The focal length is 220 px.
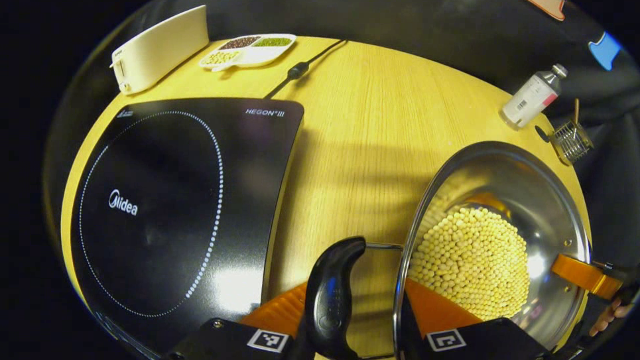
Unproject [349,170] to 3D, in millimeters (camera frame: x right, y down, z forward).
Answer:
(27, -10, 193)

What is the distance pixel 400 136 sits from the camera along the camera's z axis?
0.217 meters

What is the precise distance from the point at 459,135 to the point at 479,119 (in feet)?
0.273

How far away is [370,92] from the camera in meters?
0.255

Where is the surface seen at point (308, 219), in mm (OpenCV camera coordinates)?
(-10, 36, 167)

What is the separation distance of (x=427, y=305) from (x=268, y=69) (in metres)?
0.338

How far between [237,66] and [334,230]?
29.9 centimetres

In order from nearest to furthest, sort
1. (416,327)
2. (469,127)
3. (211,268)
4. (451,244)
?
(416,327) → (211,268) → (451,244) → (469,127)

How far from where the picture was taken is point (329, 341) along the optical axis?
69 millimetres

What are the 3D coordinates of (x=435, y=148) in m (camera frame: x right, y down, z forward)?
(0.130, -0.044, 0.213)

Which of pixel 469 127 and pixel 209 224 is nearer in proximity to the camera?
pixel 209 224

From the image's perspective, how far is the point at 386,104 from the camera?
0.246 meters

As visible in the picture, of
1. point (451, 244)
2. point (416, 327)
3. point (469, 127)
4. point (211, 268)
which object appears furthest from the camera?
point (469, 127)

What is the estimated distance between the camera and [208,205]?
4.85 inches

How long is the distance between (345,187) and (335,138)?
6.1 cm

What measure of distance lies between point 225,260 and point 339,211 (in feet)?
0.326

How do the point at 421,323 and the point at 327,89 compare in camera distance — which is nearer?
the point at 421,323

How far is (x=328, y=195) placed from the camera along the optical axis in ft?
0.585

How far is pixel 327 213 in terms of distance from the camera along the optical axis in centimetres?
17.0

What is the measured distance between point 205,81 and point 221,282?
298mm

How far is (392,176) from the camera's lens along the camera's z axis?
0.627ft

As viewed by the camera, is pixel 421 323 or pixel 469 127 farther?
pixel 469 127

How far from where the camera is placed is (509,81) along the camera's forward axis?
0.292 metres
